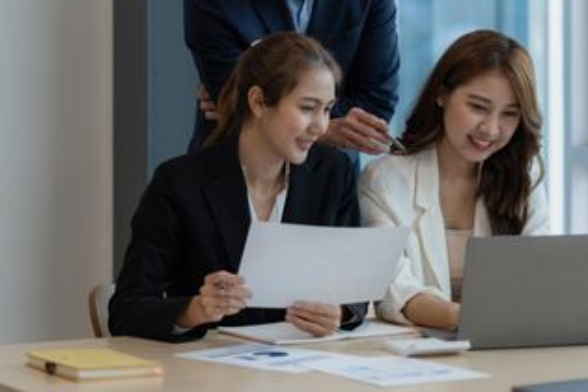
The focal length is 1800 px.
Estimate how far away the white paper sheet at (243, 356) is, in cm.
337.9
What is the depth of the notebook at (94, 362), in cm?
318.6
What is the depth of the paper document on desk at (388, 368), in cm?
327.5
